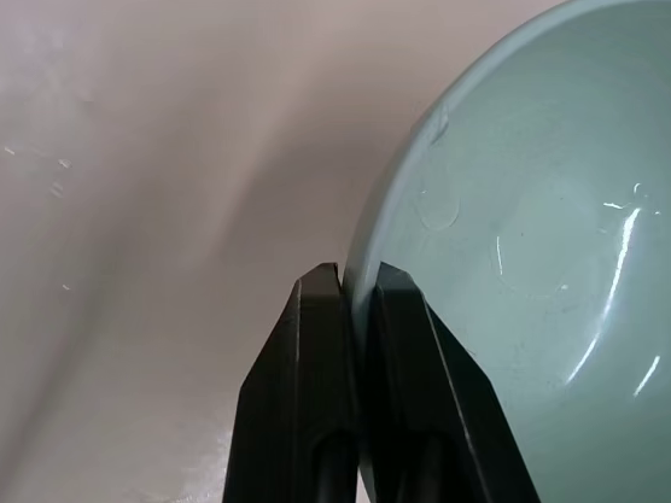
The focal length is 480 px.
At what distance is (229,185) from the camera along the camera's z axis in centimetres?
14.1

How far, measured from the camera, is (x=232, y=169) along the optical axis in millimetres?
142

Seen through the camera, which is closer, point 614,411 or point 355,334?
point 355,334

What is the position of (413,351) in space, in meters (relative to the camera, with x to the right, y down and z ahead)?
(0.011, 0.014, 0.067)

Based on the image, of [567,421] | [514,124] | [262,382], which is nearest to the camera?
[262,382]

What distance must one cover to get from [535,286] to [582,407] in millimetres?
42

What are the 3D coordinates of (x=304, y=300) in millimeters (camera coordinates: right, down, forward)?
(-5, 7, 71)

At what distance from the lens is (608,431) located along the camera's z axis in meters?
0.145

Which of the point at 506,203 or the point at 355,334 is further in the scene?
the point at 506,203

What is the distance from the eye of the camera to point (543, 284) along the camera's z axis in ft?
0.443

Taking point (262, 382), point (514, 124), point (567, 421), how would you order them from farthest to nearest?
point (567, 421)
point (514, 124)
point (262, 382)

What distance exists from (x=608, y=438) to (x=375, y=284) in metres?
0.113

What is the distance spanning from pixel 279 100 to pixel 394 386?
108 mm

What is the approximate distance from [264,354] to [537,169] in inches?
3.61

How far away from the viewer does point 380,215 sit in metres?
0.072

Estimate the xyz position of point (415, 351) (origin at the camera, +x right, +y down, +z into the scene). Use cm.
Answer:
(1.1, 1.4, 6.7)

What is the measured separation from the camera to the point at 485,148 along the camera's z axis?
0.114 meters

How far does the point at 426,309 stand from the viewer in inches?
2.87

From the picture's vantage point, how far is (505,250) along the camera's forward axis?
0.420 feet

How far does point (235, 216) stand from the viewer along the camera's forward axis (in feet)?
0.462

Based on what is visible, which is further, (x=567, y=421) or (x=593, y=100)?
(x=567, y=421)

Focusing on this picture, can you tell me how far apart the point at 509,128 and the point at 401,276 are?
0.056 meters

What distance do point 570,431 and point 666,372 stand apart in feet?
0.117
